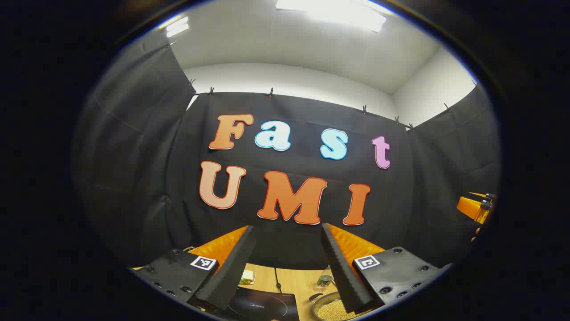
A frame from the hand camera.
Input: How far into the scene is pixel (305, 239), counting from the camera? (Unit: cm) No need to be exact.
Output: 68cm
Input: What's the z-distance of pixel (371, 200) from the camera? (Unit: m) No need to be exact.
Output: 0.73m
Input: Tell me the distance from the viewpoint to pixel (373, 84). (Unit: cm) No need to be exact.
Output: 201cm
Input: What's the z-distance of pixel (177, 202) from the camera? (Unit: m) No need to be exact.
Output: 0.72m
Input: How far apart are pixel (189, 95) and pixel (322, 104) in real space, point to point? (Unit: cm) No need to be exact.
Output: 131cm
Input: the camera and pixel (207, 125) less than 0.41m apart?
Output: no
